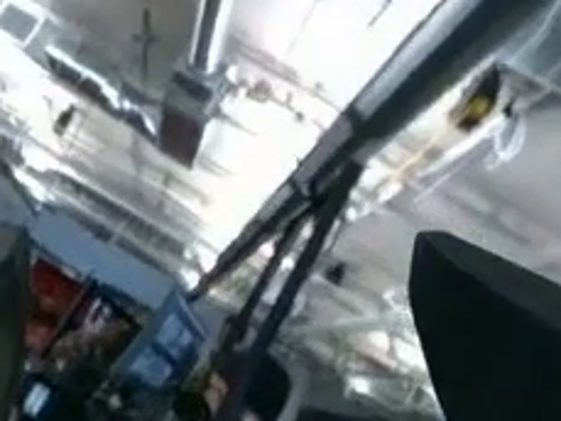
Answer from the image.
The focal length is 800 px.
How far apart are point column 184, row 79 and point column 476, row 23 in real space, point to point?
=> Straight line: 7.2ft.
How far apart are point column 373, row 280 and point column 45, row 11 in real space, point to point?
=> Straight line: 8.2ft.
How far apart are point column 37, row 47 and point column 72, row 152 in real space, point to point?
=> Straight line: 3.2ft.
